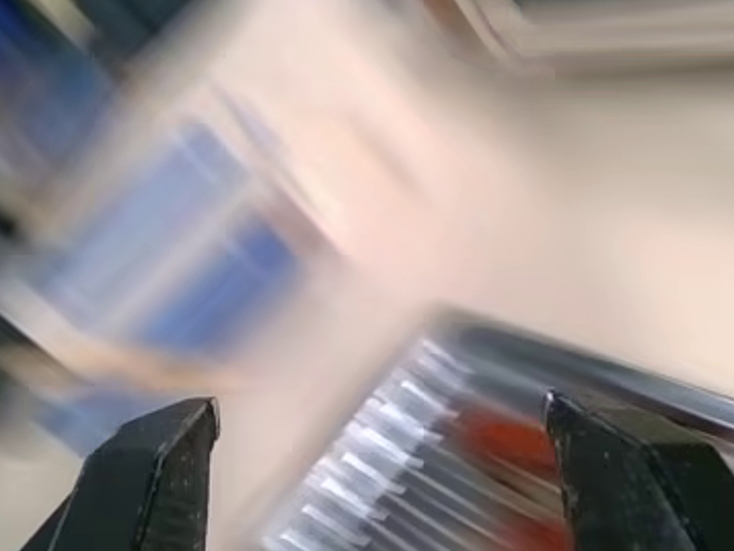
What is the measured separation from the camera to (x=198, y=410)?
9.1 cm

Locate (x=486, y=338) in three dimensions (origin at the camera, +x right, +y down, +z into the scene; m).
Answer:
(0.047, 0.025, 0.323)

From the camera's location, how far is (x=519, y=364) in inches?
11.90

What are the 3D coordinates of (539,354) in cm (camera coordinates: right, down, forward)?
(6.4, 3.0, 30.1)

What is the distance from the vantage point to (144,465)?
74mm

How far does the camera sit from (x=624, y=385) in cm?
26.8

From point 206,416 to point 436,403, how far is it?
23.0 cm

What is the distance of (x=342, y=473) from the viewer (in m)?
0.321

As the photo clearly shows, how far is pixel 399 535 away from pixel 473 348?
0.082m

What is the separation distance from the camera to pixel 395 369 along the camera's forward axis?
34.6cm

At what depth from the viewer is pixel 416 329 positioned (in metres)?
0.356

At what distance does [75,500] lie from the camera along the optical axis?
6.9 cm

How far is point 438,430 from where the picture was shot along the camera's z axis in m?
0.304

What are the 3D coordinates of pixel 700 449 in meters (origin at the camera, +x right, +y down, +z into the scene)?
(0.032, 0.017, 0.076)
